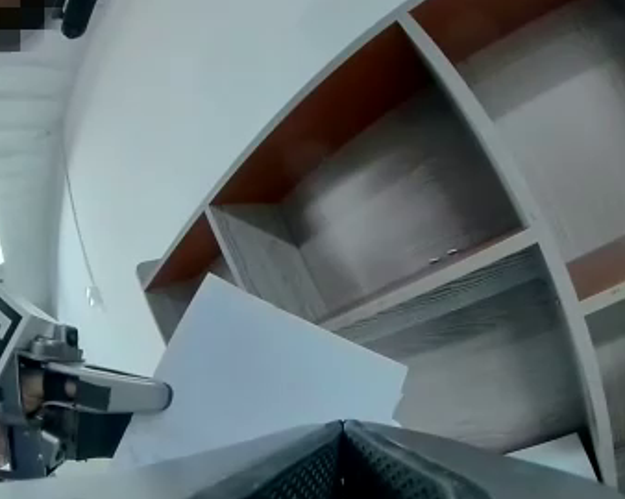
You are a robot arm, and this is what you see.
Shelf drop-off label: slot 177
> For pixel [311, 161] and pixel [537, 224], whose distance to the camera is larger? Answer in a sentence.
Between pixel [311, 161] and pixel [537, 224], the greater distance from the camera belongs to pixel [311, 161].
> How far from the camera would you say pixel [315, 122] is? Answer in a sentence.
The camera is separated from pixel [315, 122] by 31.6 cm.
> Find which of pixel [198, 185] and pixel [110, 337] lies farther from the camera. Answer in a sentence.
From the camera's viewpoint, the farther of pixel [198, 185] and pixel [110, 337] is pixel [110, 337].
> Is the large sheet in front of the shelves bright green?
No, it's white.
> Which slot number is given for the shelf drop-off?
Slot 177.
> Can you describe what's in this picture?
A tilted view shows a mostly empty wooden shelving unit against a pale wall, with a white sheet in front of it, another gripper at the left and dark gripper fingers at the bottom edge.
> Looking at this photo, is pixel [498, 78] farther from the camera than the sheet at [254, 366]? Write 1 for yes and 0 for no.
1
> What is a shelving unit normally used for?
Storing or displaying things.
